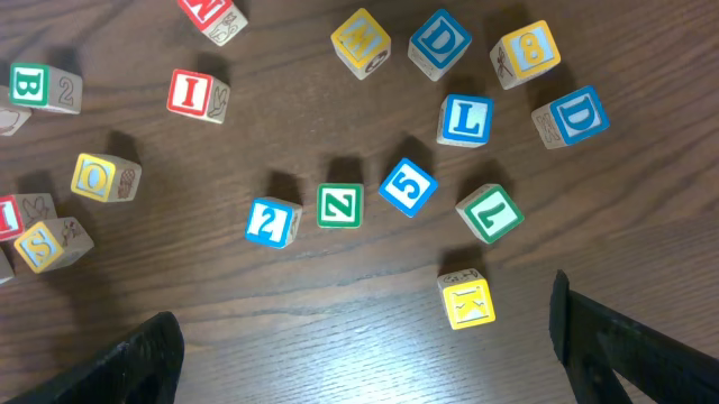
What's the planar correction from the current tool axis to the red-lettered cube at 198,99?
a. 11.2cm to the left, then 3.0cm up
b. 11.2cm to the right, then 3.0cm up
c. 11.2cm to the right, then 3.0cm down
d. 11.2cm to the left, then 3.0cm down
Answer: a
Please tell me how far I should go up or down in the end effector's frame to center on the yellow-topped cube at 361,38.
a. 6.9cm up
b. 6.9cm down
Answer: a
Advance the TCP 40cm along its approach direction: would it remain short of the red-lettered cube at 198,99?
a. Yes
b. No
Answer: b
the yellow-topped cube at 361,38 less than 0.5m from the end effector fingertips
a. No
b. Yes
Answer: b
